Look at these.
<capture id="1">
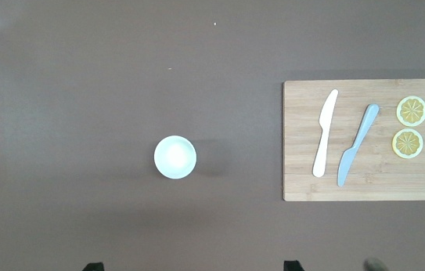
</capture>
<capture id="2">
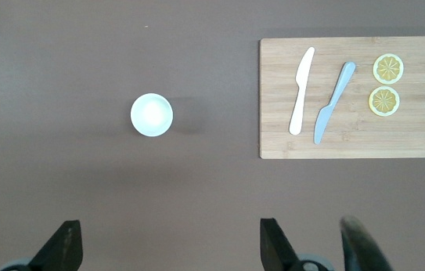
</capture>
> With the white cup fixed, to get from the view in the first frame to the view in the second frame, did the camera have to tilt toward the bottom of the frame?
Yes.
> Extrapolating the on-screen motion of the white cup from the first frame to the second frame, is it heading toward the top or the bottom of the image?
The top.
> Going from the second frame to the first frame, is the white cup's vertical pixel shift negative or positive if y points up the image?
Negative.
